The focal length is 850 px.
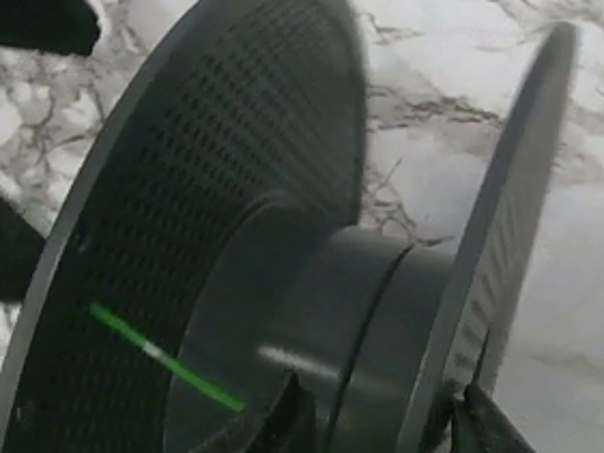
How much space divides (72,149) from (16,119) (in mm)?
38

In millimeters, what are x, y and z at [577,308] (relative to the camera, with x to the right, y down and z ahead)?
(102, 30, 302)

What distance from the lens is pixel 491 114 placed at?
33.6 centimetres

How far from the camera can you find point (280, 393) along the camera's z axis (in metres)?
0.138

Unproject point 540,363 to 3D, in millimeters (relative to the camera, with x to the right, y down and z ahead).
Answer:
(88, 51, 302)

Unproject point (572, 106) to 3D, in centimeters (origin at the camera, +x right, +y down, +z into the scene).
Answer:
(10.6, -4.7, 32.4)

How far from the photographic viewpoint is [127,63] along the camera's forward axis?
0.410 m

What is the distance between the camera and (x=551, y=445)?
0.958 feet

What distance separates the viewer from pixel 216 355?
7.15 inches

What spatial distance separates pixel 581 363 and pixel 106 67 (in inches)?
10.12

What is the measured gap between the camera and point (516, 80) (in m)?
0.336

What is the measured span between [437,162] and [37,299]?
0.223 metres

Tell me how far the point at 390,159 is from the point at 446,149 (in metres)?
0.024

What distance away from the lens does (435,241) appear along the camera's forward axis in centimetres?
33.1

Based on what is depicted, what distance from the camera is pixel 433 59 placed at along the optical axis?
1.157ft

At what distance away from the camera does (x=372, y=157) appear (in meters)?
0.350
